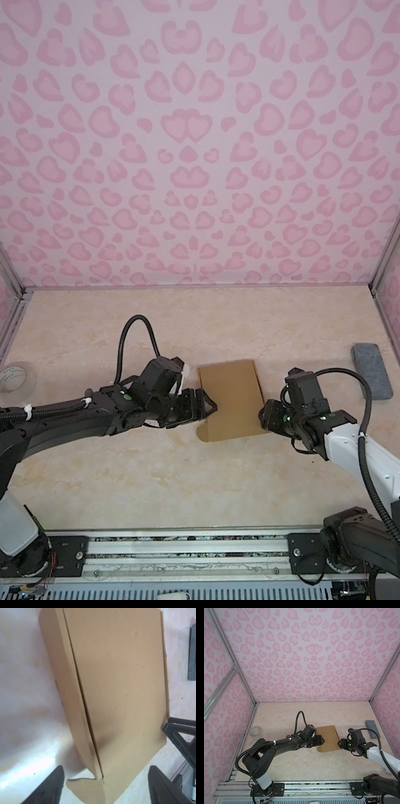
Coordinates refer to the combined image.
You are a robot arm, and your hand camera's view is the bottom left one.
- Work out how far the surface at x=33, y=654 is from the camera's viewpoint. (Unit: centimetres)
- I'd say 11.8 cm.
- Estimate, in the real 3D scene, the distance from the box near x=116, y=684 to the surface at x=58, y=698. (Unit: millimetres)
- It's about 68 mm.
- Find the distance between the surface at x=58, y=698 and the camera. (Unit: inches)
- Its depth is about 5.3 in.
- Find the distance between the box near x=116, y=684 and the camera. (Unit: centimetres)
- Somewhere near 11.6 cm.
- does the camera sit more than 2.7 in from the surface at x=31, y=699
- yes
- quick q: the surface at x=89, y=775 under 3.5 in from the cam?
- no
